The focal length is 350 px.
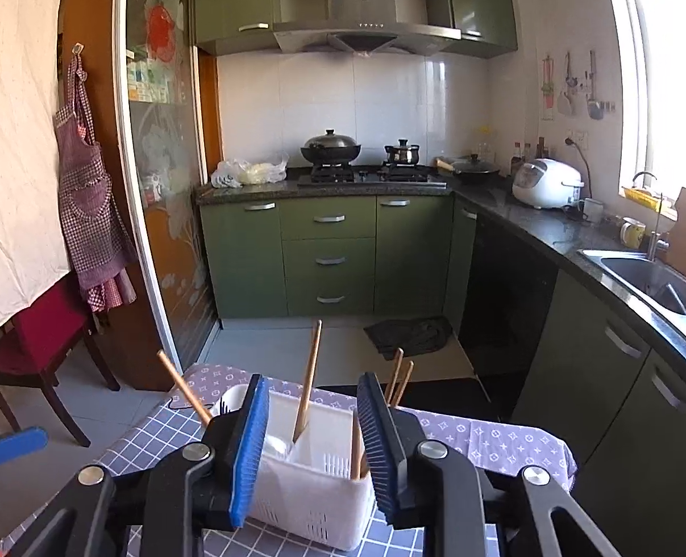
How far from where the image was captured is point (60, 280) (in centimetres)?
105.1

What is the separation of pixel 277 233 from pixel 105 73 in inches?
43.50

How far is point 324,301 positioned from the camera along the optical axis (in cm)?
189.9

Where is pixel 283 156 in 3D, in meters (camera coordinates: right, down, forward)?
(-0.316, -0.683, 1.847)

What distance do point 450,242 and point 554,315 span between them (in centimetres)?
93.6

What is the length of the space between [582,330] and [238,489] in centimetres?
95.1

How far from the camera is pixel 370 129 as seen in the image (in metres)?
2.019

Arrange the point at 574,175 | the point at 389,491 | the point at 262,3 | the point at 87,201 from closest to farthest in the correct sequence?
1. the point at 389,491
2. the point at 87,201
3. the point at 574,175
4. the point at 262,3

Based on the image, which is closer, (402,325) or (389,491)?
(389,491)

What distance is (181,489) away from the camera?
57 millimetres

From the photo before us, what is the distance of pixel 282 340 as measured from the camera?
6.103 feet

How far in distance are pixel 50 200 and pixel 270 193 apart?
3.290ft

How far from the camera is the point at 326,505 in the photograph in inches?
9.08

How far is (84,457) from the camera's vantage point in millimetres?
1005

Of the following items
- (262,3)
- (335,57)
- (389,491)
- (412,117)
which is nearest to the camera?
(389,491)

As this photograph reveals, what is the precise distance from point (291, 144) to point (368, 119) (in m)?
0.496

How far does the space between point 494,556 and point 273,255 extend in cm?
164.7

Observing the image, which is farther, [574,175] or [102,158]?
[574,175]

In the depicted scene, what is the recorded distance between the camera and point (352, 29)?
138.6 centimetres

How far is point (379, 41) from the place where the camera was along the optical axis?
1.562 meters

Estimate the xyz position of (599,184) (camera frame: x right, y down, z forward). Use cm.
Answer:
(115.0, -43.2, 121.0)

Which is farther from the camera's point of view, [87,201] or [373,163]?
[373,163]

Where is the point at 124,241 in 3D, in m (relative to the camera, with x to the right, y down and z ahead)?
(-0.798, -0.151, 1.104)
